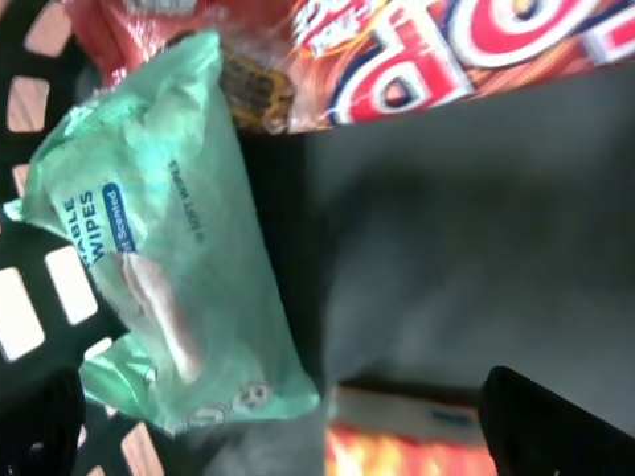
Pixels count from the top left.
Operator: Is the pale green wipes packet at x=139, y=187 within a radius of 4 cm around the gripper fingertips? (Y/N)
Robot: N
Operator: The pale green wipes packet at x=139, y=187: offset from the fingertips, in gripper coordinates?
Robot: left 3.7 cm, up 3.4 cm and forward 4.0 cm
